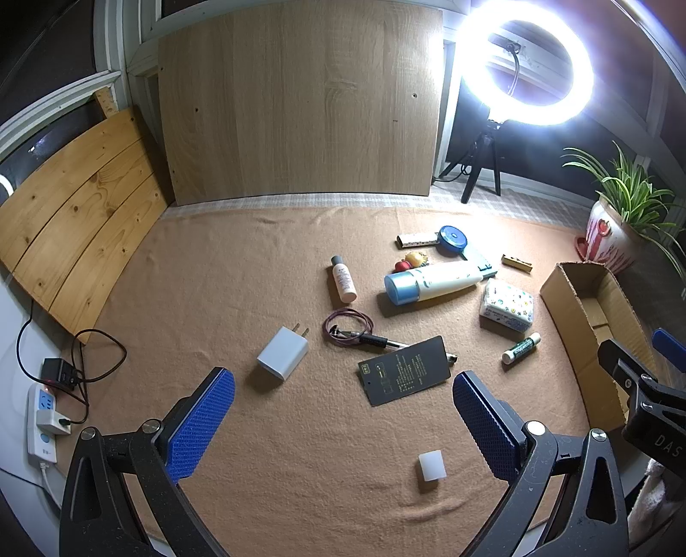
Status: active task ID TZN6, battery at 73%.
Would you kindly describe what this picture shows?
Dark gripper fingers with blue pads reach over a brown cloth-covered surface scattered with small items such as a charger, a tube and a dark tag, with wooden boards and a potted plant around it.

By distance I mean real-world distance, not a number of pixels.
How far from pixel (359, 172) is pixel (305, 411)?
around 428mm

Camera distance of pixel (136, 395)?
around 233mm

what is distance between pixel (136, 395) and the tan cloth at (279, 471)
around 202mm

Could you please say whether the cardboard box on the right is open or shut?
Open

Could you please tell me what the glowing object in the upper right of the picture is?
A ring light

How far into the scene is the tan cloth at (279, 471), counting from the camera?
around 202mm

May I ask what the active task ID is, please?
TZN6

